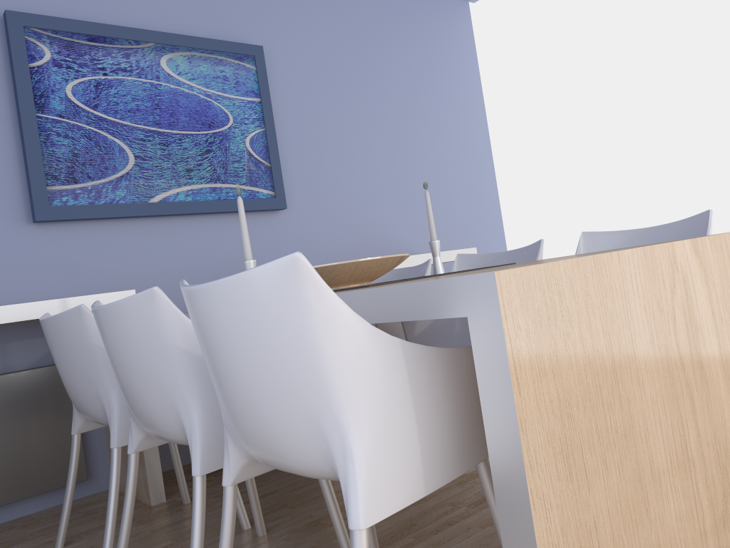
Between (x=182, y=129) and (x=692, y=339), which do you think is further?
(x=182, y=129)

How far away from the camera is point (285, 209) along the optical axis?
3524 mm

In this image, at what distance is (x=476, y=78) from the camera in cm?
471

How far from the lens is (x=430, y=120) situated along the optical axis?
4.35m

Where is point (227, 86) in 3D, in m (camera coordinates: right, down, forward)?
(-0.72, -0.98, 3.30)

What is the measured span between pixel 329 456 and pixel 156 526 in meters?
1.50

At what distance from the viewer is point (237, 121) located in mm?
3314

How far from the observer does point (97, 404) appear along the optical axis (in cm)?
190

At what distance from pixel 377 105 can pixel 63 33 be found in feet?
6.19

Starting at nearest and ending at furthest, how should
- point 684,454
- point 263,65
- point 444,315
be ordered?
point 444,315
point 684,454
point 263,65

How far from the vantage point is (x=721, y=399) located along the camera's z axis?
141cm

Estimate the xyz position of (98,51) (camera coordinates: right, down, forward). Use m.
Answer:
(-1.22, -1.02, 2.89)

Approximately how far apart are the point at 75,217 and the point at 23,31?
0.82 meters

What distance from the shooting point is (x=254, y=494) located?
1948 millimetres

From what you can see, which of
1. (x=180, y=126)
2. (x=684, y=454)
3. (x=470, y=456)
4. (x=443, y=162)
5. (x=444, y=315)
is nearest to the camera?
(x=444, y=315)

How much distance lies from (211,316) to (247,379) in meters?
0.12

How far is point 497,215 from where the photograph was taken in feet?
15.4

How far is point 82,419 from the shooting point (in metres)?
2.16

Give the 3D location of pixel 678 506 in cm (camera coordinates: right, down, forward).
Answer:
(62, 46, 124)

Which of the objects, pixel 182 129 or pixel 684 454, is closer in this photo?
pixel 684 454

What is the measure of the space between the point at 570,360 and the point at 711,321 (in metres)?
0.56

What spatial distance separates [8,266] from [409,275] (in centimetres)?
173

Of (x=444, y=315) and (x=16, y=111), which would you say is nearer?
(x=444, y=315)
